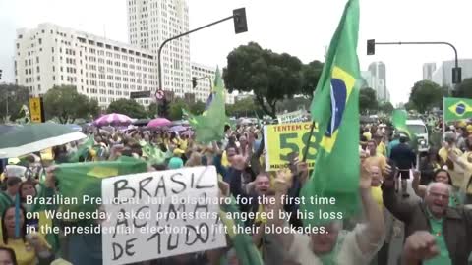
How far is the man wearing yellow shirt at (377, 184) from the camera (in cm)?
521.9
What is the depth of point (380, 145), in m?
10.715
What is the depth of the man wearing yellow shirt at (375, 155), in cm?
654.5
